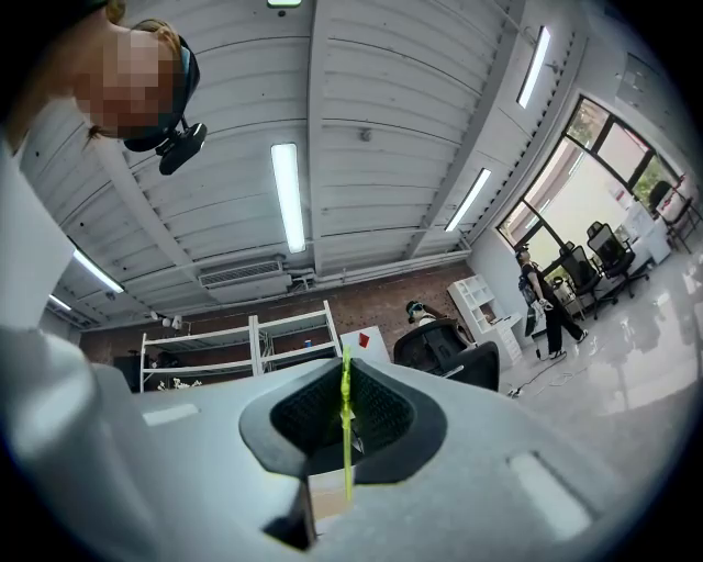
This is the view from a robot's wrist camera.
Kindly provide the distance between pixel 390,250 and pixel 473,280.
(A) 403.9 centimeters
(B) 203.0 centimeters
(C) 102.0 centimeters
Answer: B
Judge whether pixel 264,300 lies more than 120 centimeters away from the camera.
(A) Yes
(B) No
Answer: A
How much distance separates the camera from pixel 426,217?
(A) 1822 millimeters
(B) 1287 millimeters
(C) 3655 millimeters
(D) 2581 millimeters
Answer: D
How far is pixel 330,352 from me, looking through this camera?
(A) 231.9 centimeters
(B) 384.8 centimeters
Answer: A
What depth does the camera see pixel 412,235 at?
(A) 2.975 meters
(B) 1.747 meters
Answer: A
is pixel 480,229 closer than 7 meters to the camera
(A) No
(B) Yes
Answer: B
